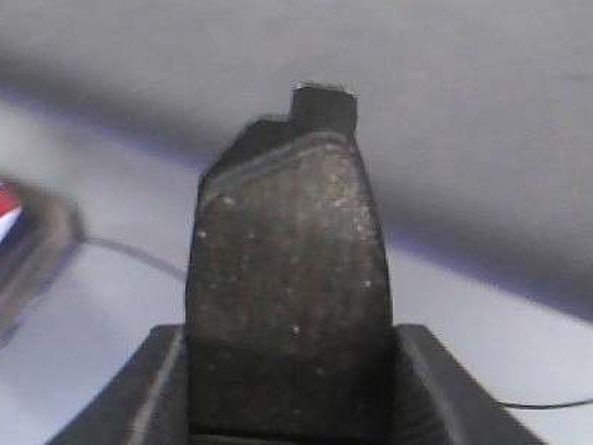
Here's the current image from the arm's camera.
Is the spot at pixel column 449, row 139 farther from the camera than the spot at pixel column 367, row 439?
Yes

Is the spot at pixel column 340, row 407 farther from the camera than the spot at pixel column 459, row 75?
No

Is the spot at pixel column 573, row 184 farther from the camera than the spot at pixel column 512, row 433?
Yes

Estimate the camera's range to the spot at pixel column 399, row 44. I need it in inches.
23.1 in

